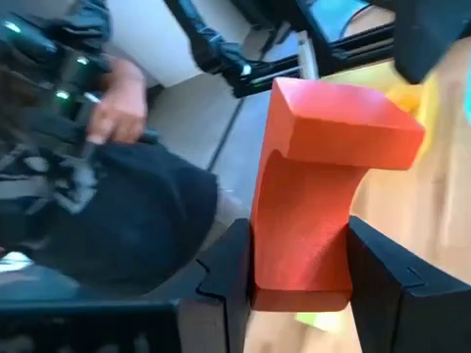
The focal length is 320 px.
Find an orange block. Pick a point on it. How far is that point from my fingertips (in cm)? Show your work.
Where the fingertips would meet: pixel (294, 231), depth ~ 10.9 cm
Orange block: pixel (340, 132), depth ~ 6.5 cm
Forward = object depth - fingertip depth = 6.5 - 10.9 = -4.4 cm
Right of the fingertips ~ 0.5 cm
Down from the fingertips ~ -2.8 cm
Straight-line distance = sqrt(forward**2 + right**2 + down**2) = sqrt((-4.4)**2 + 0.5**2 + (-2.8)**2) = 5.2 cm
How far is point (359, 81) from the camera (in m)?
0.506
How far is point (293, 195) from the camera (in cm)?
8.7
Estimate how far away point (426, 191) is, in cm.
39.4
